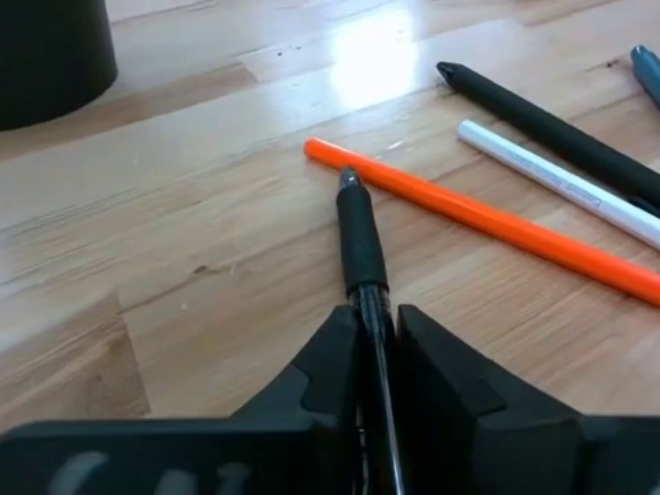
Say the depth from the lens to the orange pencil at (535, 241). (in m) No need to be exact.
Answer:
0.12 meters.
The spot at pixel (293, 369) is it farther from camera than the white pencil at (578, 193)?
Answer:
No.
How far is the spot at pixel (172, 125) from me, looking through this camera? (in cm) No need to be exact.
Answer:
17 centimeters.
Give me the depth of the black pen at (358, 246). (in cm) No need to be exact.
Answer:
12 centimeters.
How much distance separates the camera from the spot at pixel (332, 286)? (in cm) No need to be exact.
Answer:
12 centimeters.
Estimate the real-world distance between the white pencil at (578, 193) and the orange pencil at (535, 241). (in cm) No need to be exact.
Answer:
3 centimeters.
